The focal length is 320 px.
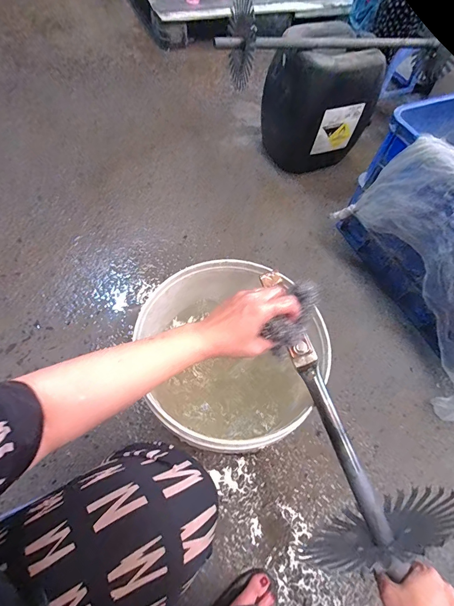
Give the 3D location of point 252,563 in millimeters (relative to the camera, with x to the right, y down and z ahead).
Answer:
(51, 525, 656)

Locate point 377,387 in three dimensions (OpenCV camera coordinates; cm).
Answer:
(39.7, 22.3, 85.4)

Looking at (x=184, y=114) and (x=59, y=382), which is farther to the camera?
(x=184, y=114)

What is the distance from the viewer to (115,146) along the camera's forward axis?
4.236ft

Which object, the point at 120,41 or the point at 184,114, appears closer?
the point at 184,114

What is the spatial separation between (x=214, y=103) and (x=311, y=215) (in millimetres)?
795

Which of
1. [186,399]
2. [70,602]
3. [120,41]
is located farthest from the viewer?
[120,41]

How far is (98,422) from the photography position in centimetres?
35.0

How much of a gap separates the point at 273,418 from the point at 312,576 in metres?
0.366

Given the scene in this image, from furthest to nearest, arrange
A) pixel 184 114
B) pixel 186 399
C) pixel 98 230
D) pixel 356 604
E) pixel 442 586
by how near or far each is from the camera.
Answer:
pixel 184 114 > pixel 98 230 > pixel 356 604 > pixel 186 399 > pixel 442 586

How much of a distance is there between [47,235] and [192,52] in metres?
1.386

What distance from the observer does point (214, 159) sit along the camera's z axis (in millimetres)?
1278

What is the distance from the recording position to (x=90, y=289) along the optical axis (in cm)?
92.7

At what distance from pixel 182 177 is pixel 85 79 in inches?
33.91

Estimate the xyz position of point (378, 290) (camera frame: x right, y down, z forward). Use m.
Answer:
(0.476, -0.039, 1.021)

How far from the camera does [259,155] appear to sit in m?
1.330

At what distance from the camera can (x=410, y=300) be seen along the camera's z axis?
0.971m

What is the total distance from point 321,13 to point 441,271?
6.188ft

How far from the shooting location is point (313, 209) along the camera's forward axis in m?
1.180

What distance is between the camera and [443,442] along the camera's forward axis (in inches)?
31.46

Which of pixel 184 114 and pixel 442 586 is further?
pixel 184 114

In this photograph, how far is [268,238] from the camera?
42.86 inches

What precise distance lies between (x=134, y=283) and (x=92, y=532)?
74.8cm
